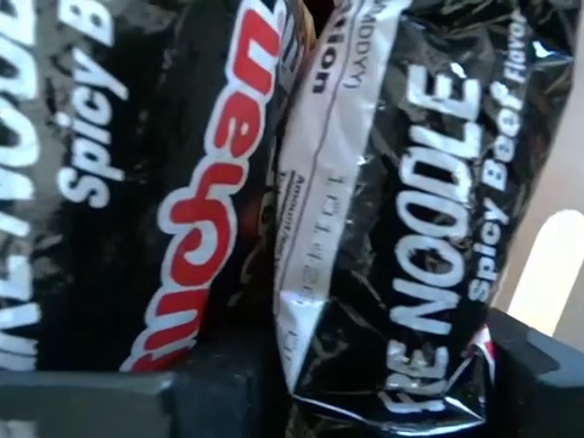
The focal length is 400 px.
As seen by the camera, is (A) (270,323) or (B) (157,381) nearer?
(B) (157,381)

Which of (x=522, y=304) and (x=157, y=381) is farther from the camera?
(x=522, y=304)

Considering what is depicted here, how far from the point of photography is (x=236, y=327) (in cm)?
7.5

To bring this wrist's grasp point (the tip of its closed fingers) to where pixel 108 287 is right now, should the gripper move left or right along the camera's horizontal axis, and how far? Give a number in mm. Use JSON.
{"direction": "left", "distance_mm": 45}

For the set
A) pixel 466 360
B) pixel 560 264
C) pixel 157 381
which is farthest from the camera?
pixel 560 264

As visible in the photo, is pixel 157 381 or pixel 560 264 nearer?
pixel 157 381

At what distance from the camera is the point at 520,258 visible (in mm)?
155

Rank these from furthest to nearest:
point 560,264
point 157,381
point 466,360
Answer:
1. point 560,264
2. point 466,360
3. point 157,381

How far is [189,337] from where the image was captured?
0.229 ft

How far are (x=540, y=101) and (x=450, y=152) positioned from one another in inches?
0.62

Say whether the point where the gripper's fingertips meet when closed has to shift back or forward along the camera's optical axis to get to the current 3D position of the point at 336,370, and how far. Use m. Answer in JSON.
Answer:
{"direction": "back", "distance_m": 0.048}

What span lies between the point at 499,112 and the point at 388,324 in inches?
1.36

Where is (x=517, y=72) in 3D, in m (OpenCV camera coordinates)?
(0.032, -0.021, 0.053)

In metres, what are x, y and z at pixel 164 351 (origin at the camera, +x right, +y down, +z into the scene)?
(-0.021, 0.022, 0.067)

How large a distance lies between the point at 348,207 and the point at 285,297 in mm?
18

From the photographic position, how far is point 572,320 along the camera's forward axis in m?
0.157

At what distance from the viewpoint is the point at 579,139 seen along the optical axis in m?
0.144

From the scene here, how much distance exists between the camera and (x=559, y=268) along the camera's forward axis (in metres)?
0.154

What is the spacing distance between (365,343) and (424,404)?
0.045 feet

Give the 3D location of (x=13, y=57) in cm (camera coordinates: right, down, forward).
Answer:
(-3.0, -1.8, 4.5)

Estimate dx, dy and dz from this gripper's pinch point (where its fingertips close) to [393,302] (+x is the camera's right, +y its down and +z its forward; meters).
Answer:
(-0.004, -0.008, -0.050)

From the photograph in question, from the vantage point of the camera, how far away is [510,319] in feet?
0.245

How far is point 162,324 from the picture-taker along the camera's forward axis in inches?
2.54

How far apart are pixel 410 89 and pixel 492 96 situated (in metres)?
0.012

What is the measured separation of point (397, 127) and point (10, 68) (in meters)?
0.046

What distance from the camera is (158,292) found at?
2.45 inches

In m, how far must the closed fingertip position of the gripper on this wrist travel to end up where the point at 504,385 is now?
0.049
